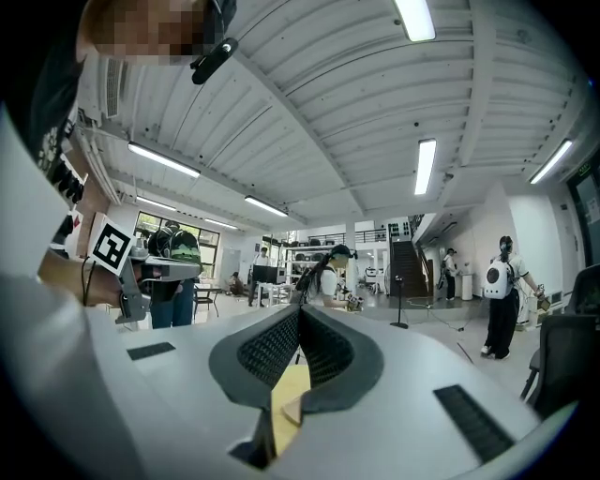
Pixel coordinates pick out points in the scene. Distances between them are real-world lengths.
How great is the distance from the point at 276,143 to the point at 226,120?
74.6 cm

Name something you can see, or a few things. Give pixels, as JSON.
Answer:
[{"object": "tabletop", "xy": [287, 388]}]

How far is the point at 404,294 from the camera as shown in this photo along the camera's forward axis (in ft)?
13.679

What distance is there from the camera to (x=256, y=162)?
2.230 metres

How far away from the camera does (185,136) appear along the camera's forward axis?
1.511 m

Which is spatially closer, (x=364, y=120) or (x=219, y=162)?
(x=364, y=120)

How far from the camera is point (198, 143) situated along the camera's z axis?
5.595 ft

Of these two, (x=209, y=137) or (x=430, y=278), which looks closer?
(x=209, y=137)

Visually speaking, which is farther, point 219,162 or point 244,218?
point 244,218

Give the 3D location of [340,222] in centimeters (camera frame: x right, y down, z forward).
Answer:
(120.4, -37.6, 417.1)

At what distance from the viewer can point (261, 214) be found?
15.279ft

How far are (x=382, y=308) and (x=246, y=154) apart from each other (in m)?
4.322

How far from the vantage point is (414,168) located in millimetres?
1901

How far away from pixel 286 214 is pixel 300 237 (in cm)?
208.3

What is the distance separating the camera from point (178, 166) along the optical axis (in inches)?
62.05

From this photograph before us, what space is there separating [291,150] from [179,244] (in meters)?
1.887

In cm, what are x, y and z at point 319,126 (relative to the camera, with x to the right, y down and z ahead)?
(22.9, -135.6, 150.5)

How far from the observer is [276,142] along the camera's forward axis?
1806 mm
